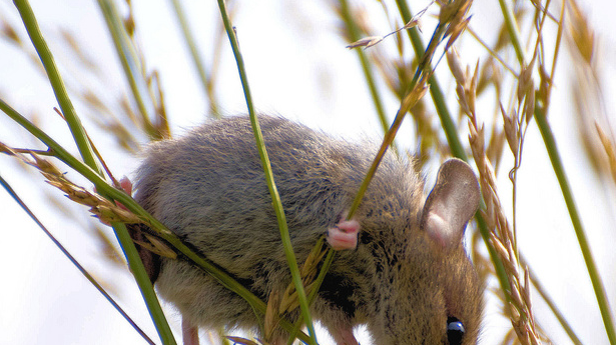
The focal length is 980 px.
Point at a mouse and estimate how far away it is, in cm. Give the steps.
Position in the image: (317, 199)
Endpoints: (124, 178), (482, 316)
Apparent size = √((482 - 124)² + (316 - 178)²) = 384 px
Actual size ≈ 6.3 cm
Distance = focal length × actual size / apparent size = 980 × 6.3 / 384 = 16.1 cm
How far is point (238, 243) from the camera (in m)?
0.156
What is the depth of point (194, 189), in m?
0.158
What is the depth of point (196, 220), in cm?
15.7
